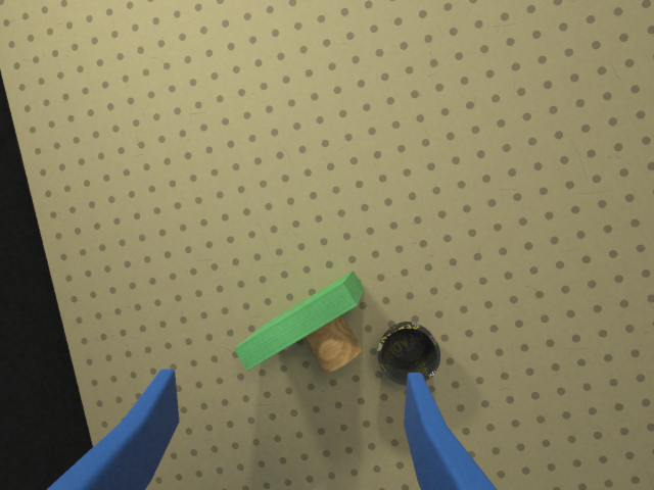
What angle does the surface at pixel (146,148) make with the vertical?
90°
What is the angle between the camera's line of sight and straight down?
9°
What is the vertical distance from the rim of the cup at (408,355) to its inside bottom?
4.7 cm
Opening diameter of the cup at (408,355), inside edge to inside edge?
5.5 cm
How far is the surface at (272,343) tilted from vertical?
90°
